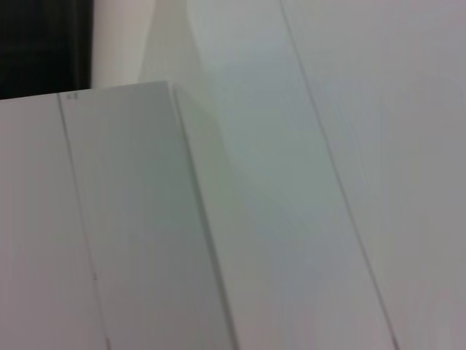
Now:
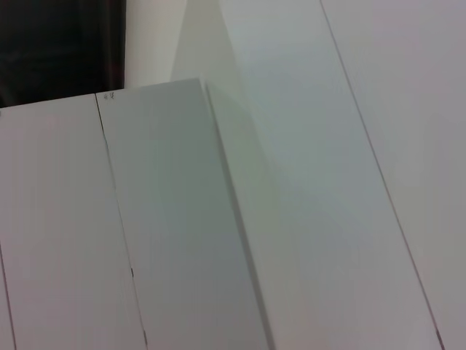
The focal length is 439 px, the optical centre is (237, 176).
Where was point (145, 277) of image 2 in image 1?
[107, 282]
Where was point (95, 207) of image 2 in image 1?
[56, 210]
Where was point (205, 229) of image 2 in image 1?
[170, 233]
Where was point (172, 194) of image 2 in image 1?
[137, 198]
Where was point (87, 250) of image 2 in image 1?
[47, 254]
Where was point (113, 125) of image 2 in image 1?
[77, 126]
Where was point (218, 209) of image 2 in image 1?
[183, 214]
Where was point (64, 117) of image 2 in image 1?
[25, 117]
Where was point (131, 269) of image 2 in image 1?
[93, 274]
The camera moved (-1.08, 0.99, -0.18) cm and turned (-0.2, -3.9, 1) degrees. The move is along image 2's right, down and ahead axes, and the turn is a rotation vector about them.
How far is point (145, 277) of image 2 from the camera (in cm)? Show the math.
In image 1: (107, 282)
Lens distortion: small
Without the rotation = (107, 282) rotated by (0.2, 3.9, -1) degrees = (141, 281)
Disparity in x = 141 − 145 = -4 px, too small to triangulate
Depth by eye ≈ 136.1 cm
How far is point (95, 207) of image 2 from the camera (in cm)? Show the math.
In image 1: (56, 210)
Lens distortion: small
Without the rotation = (56, 210) rotated by (0.2, 3.9, -1) degrees = (91, 210)
Disparity in x = 91 − 95 = -4 px, too small to triangulate
Depth by eye ≈ 140.1 cm
